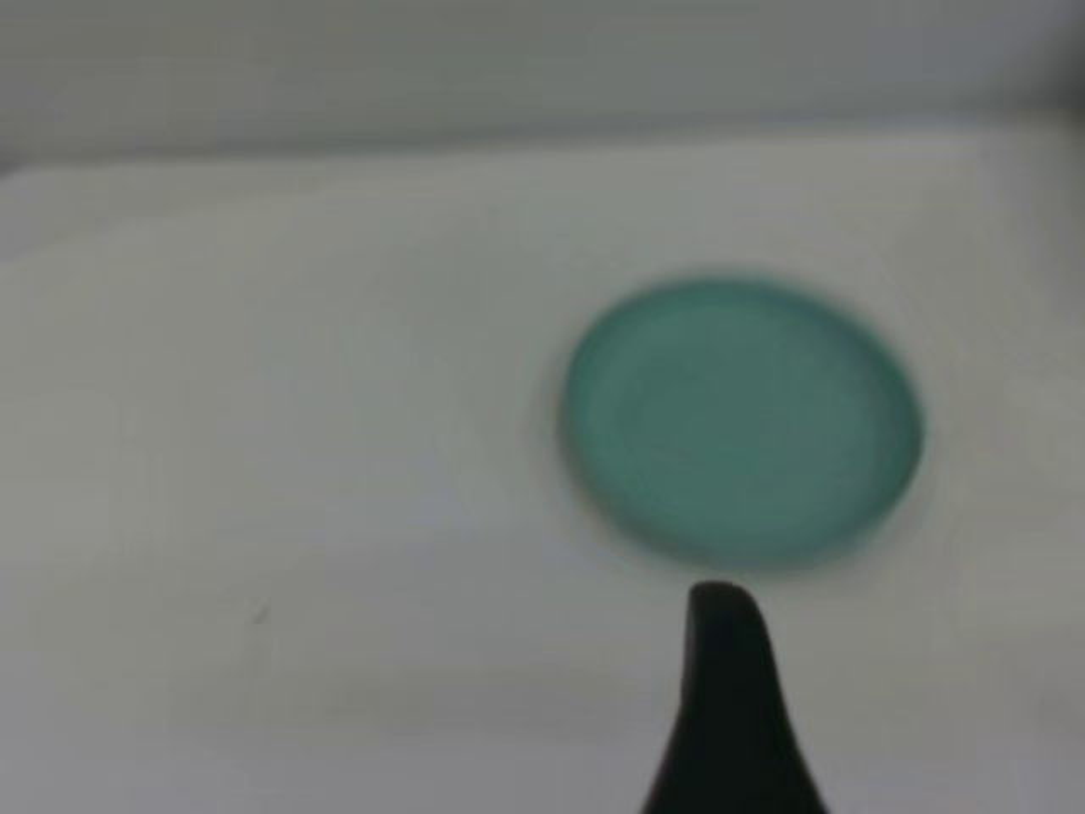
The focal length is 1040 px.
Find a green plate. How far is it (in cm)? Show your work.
Position in the image: (743, 421)
Edges: (565, 388), (919, 458)
Apparent size = √((919 − 565)² + (458 − 388)²) = 361 px
True size ≈ 19.6 cm
Distance from the camera = focal length × true size ÷ apparent size = 1040 × 19.6 ÷ 361 = 56.5 cm
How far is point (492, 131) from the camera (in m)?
0.730
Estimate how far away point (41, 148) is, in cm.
69.4
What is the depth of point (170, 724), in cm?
46.7
